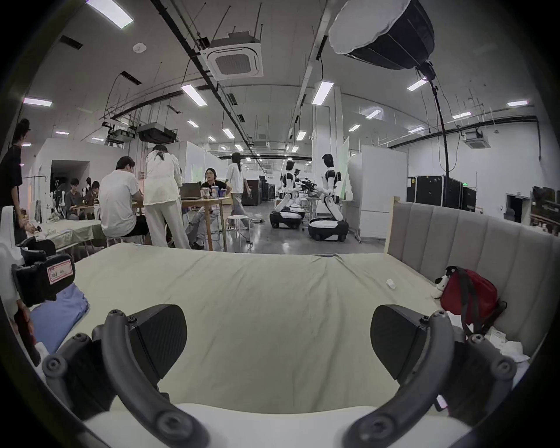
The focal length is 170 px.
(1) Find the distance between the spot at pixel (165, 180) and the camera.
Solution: About 1222 millimeters
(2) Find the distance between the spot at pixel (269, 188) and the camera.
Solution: About 7434 millimeters
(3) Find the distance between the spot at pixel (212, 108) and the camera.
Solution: About 5072 millimeters
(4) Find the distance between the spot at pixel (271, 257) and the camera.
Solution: About 898 millimeters
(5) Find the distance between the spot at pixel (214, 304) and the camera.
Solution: About 470 millimeters
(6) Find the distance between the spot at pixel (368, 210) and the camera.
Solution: About 2748 millimeters
